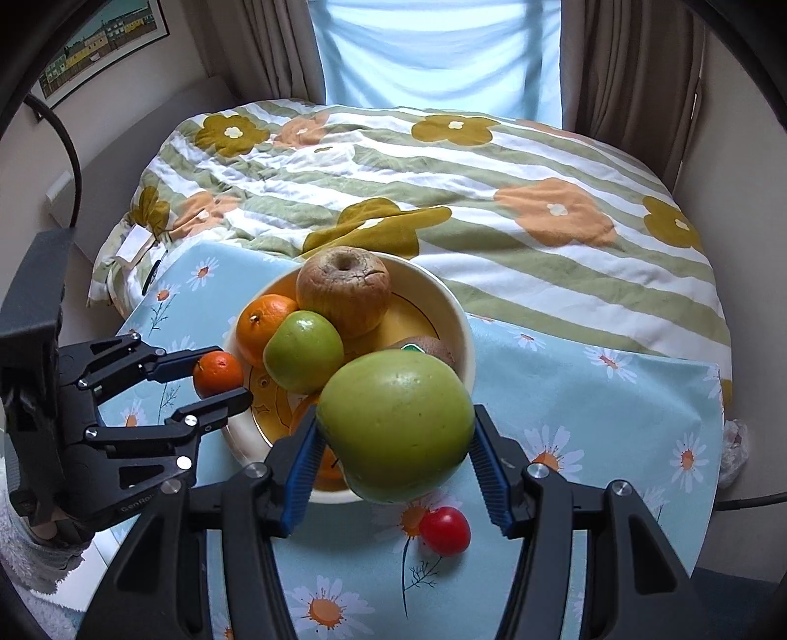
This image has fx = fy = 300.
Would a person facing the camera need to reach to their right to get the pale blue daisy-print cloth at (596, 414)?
no
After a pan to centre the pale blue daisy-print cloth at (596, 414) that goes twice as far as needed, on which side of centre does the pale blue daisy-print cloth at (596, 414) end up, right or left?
left
